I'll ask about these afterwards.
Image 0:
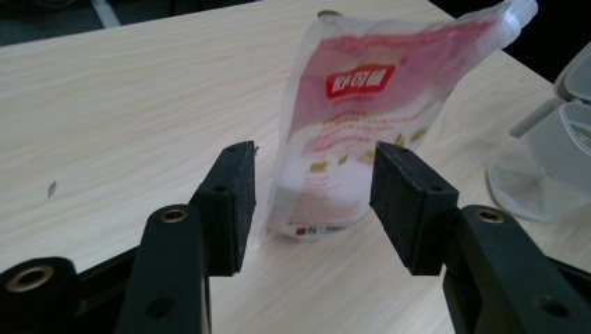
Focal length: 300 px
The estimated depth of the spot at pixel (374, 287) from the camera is 259 mm.
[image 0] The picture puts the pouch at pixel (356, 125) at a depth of 159 mm.
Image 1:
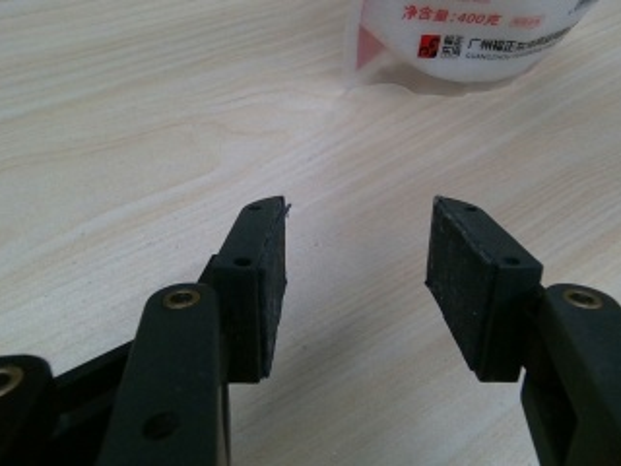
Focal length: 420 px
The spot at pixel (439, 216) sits 105 mm from the camera.
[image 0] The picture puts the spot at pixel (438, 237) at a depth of 79 mm.
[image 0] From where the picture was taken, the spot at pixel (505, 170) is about 332 mm away.
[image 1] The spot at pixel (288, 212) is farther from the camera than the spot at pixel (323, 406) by 30 mm.
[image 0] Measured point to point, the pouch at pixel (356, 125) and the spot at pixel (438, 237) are 90 mm apart.
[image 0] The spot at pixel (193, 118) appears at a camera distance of 331 mm.
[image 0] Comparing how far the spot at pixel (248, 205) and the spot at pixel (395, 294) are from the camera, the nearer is the spot at pixel (248, 205).
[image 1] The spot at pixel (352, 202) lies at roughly 160 mm from the camera.
